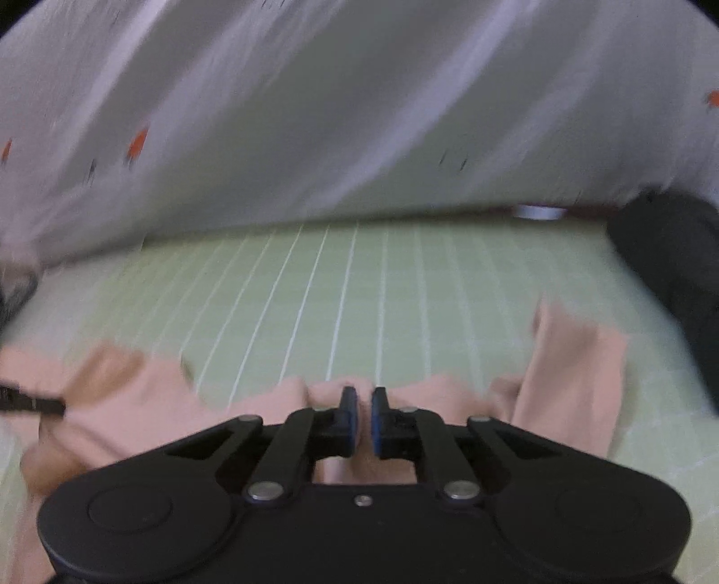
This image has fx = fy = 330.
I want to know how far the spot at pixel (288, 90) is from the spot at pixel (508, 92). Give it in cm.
About 24.0 centimeters

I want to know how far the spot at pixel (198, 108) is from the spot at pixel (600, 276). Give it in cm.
About 52.0 centimeters

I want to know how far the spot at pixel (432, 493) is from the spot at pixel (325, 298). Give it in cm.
About 27.3 centimeters

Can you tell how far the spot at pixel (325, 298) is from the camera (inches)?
About 12.6 inches

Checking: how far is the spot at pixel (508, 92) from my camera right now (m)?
About 0.275 meters

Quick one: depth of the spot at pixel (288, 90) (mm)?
About 310 millimeters

